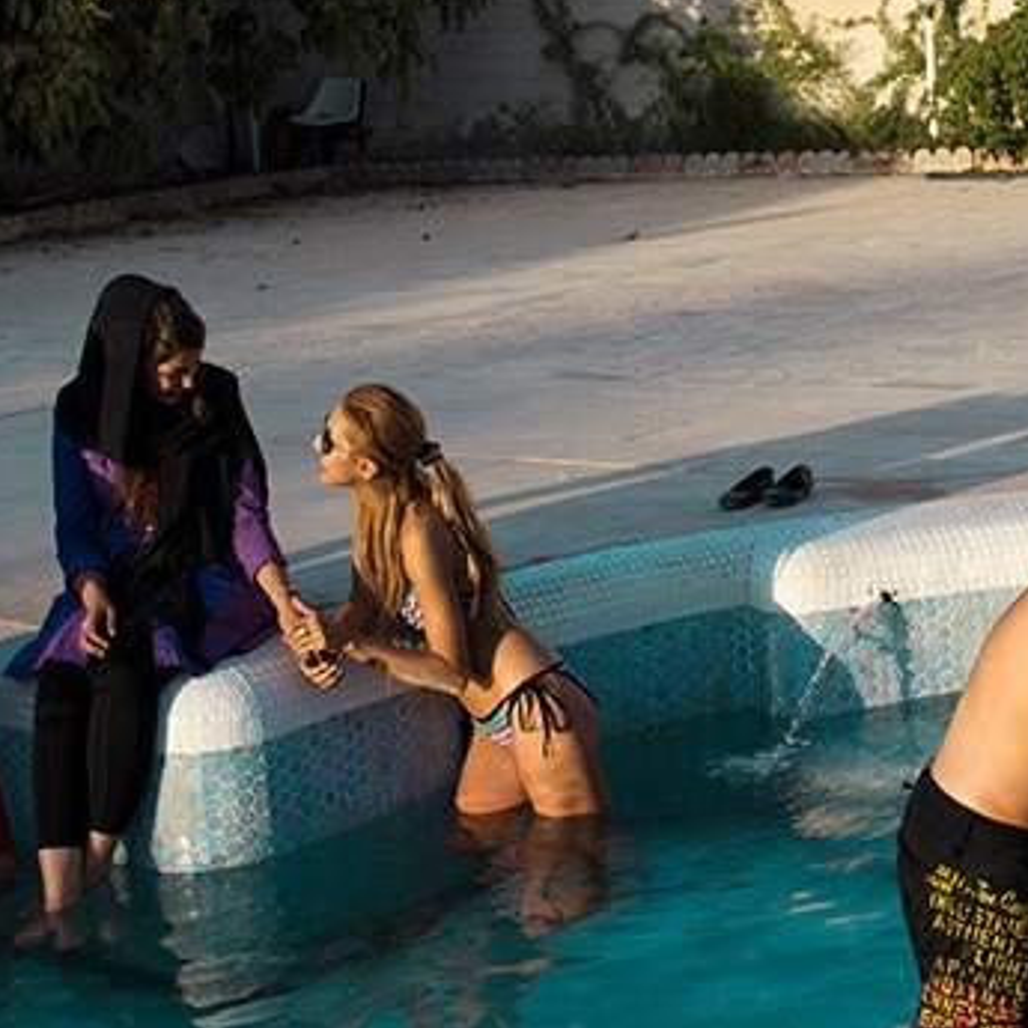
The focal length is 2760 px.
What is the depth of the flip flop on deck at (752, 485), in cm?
844.5
